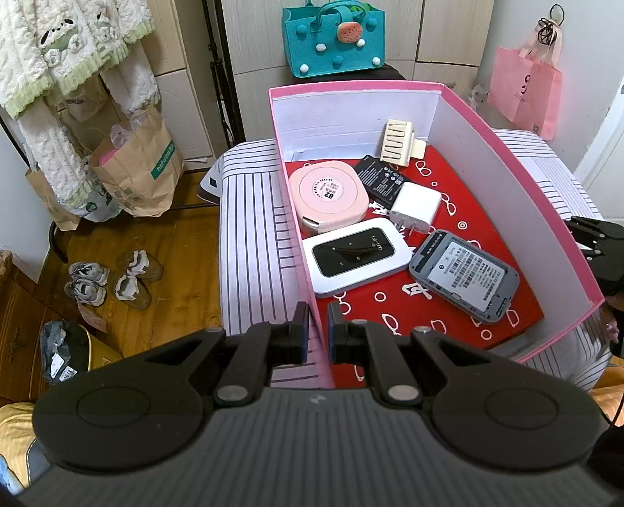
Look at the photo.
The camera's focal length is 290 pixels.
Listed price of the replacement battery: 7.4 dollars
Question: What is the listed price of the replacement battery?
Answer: 7.4 dollars

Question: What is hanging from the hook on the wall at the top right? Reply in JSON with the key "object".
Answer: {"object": "pink bag"}

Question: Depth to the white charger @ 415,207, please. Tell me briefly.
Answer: In this image, the depth of the white charger @ 415,207 is roughly 27.2 cm.

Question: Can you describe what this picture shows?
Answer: A gripper faces an open box holding several small electronic items on a striped cloth, with bags, clothes and shoes around the room.

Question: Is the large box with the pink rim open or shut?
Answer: Open

